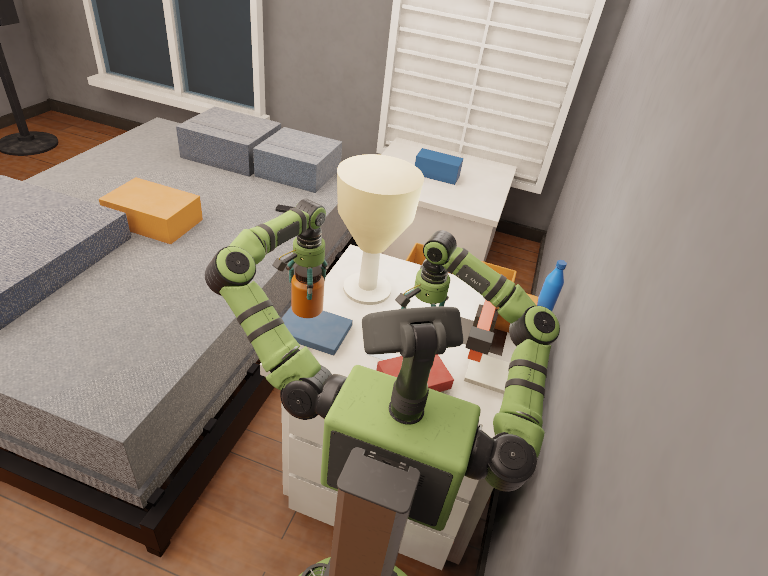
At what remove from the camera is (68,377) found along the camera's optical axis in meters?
1.83

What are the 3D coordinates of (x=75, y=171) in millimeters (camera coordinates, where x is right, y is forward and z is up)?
(-1735, 2928, 655)

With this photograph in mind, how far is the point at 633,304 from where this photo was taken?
42.15 inches

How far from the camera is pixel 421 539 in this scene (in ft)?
6.18

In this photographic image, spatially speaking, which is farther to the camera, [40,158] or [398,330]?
[40,158]

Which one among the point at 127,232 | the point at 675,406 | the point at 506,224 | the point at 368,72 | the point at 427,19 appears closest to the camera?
the point at 675,406

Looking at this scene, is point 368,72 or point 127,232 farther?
point 368,72

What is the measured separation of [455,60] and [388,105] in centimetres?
55.6

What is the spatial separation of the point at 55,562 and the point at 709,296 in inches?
88.42

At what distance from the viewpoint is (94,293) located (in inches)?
85.56

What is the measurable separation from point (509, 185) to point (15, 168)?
12.147 feet

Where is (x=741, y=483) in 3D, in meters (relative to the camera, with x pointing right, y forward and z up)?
(0.351, 0.512, -0.192)

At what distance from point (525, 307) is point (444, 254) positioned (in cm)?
21.3

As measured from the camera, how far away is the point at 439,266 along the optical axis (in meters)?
1.20

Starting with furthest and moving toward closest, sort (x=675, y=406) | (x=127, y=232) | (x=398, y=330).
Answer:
1. (x=127, y=232)
2. (x=398, y=330)
3. (x=675, y=406)

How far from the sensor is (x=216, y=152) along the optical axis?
3082mm

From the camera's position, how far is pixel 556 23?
10.058 feet

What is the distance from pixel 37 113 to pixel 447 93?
3.81 meters

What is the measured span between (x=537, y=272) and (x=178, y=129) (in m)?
2.45

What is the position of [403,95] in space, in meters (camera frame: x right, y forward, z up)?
(0.135, 3.607, 1.334)

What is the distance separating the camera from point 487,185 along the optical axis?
3.35 m

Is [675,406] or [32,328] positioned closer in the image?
[675,406]

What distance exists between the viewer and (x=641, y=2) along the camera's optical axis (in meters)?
2.46
